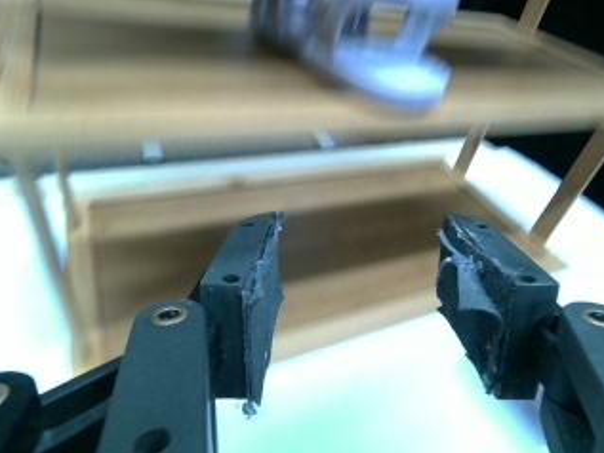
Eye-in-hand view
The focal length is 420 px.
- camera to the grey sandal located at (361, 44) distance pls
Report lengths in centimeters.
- 22.6cm.
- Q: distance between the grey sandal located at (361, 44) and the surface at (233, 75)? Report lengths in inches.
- 2.9in.
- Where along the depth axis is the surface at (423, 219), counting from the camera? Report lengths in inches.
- 18.1in.
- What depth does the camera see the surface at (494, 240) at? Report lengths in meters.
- 0.088m.
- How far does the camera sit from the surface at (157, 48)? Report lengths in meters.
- 0.218m.
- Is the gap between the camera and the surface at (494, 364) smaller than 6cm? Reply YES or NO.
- NO.
